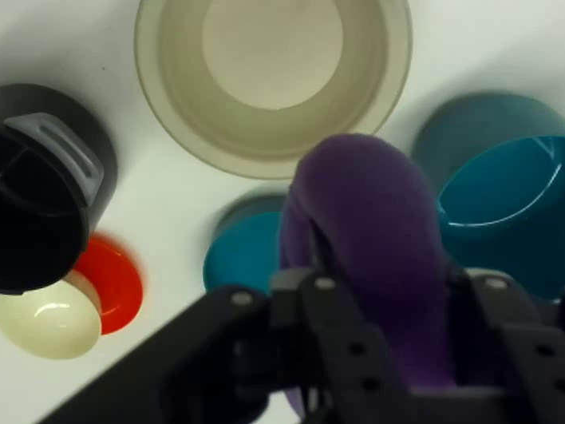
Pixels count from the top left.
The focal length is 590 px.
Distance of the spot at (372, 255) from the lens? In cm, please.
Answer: ~14.4 centimeters
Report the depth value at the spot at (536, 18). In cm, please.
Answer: ~36.0 centimeters
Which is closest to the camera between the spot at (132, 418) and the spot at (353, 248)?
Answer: The spot at (132, 418)
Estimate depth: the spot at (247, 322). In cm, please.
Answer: ~11.5 centimeters
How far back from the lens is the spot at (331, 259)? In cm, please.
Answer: ~14.4 centimeters
